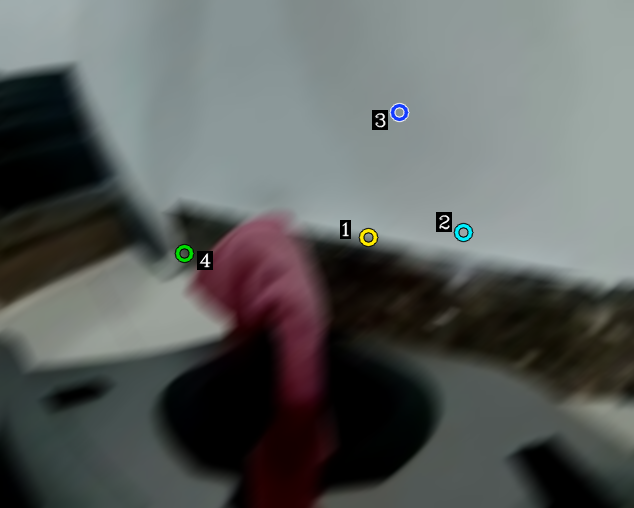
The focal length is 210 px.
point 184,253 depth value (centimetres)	31.2
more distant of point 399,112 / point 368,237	point 368,237
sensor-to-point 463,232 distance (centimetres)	13.5
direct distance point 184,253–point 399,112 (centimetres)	35.2
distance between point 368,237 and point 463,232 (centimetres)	7.0
